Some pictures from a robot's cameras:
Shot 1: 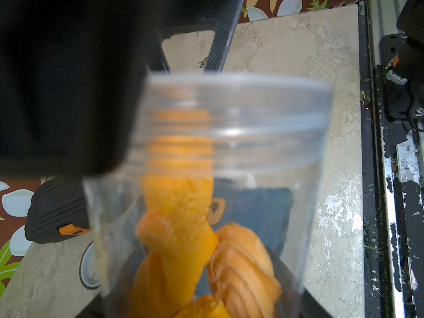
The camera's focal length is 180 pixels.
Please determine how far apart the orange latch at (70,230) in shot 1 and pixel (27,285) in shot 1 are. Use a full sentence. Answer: Pixel (27,285) in shot 1 lies at a distance from the orange latch at (70,230) in shot 1 of about 0.197 metres.
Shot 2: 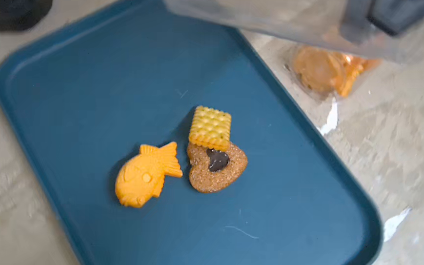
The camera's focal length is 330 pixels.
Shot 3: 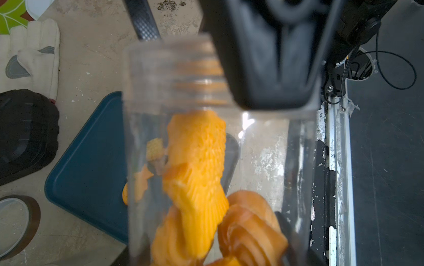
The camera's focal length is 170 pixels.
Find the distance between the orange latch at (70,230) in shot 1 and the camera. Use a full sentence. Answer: The orange latch at (70,230) in shot 1 is at a depth of 0.368 metres.
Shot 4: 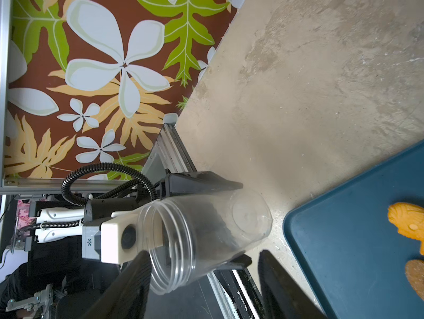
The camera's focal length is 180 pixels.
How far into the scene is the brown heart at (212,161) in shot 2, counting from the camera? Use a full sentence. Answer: The camera is separated from the brown heart at (212,161) in shot 2 by 0.273 metres.
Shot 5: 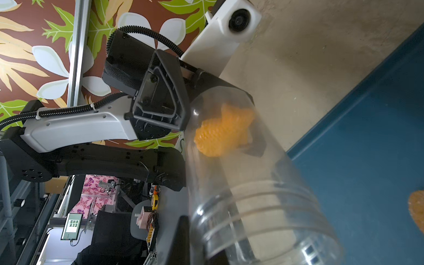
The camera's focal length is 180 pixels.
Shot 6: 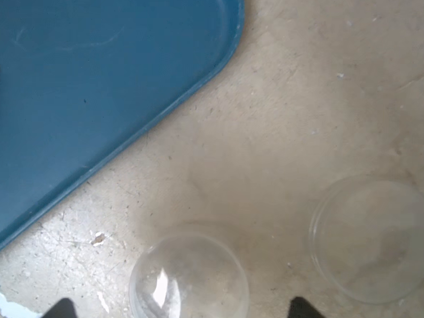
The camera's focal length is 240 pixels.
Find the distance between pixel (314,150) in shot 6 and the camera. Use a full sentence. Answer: Pixel (314,150) in shot 6 is at a depth of 0.150 metres.
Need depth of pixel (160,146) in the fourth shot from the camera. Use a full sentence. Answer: Pixel (160,146) in the fourth shot lies at roughly 0.641 metres from the camera.
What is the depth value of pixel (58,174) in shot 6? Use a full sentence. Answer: The distance from the camera to pixel (58,174) in shot 6 is 0.124 metres.
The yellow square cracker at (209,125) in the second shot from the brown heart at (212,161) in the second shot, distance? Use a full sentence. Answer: From the yellow square cracker at (209,125) in the second shot to the brown heart at (212,161) in the second shot it is 0.028 metres.
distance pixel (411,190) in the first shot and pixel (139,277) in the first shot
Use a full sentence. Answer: The Euclidean distance from pixel (411,190) in the first shot to pixel (139,277) in the first shot measures 0.388 metres.
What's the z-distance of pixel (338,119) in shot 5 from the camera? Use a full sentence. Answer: In camera coordinates, pixel (338,119) in shot 5 has a depth of 0.243 metres.
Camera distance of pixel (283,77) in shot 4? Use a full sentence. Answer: The distance between the lens and pixel (283,77) in shot 4 is 0.358 metres.
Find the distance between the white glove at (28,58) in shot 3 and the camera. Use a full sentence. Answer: The white glove at (28,58) in shot 3 sits 0.403 metres from the camera.
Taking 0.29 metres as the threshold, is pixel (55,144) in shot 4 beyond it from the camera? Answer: Yep.
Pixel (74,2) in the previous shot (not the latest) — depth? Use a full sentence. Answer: The z-distance from the camera to pixel (74,2) in the previous shot (not the latest) is 0.440 metres.
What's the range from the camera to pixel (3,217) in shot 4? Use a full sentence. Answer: Pixel (3,217) in shot 4 appears at a camera distance of 0.621 metres.
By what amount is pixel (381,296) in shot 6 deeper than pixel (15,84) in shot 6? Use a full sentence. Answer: The distance from the camera to pixel (381,296) in shot 6 minus the distance to pixel (15,84) in shot 6 comes out to 0.037 metres.
